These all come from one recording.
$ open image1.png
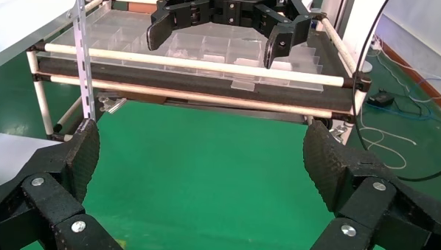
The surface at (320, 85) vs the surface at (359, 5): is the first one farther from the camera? no
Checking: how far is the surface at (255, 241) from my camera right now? about 54.9 cm
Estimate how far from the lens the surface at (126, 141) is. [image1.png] about 70.6 cm
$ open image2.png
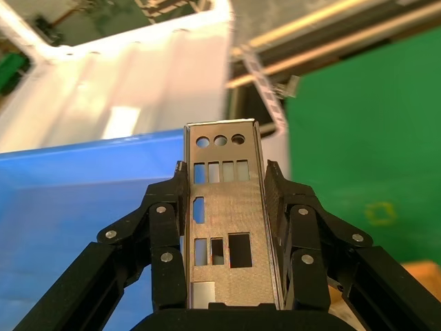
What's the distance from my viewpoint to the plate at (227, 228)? about 14.9 cm
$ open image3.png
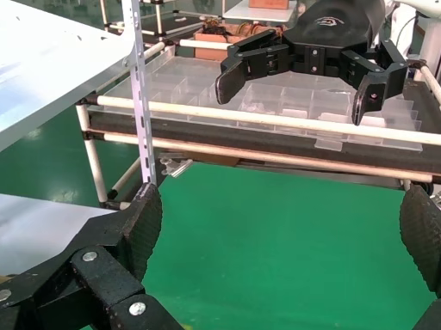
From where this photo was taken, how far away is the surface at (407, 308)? about 53.0 cm
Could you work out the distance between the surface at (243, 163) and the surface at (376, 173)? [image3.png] about 35.9 cm
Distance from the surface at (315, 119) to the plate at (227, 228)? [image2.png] about 60.7 cm
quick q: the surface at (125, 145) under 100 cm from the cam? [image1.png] yes
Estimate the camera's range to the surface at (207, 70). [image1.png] about 104.7 cm
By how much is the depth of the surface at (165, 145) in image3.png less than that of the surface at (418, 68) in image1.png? 177.0 cm
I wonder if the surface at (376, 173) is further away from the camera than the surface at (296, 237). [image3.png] yes
